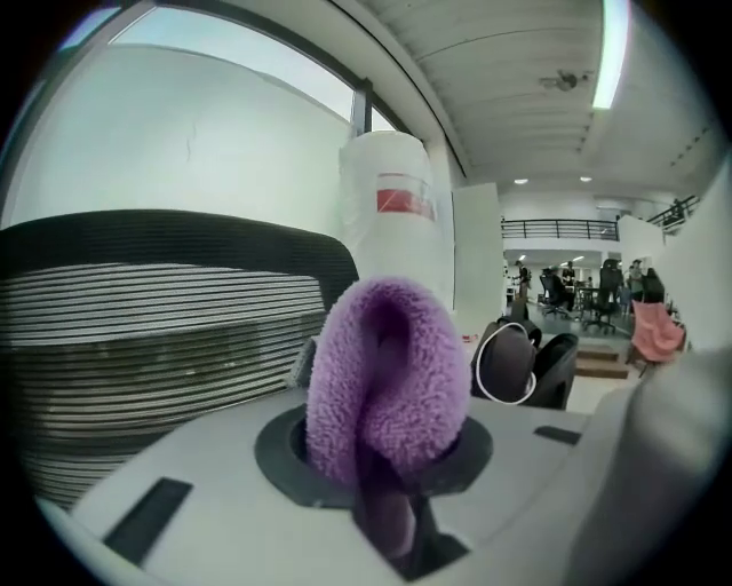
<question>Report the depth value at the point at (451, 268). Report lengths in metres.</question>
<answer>1.53 metres.</answer>
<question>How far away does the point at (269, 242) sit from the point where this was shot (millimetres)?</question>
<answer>127 millimetres.</answer>
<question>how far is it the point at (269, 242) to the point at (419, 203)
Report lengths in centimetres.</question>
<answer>37 centimetres.</answer>
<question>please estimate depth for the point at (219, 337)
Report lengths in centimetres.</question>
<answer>9 centimetres.</answer>
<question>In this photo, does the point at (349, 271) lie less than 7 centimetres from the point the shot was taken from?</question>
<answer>Nope.</answer>
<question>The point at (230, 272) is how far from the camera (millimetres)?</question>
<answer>105 millimetres.</answer>
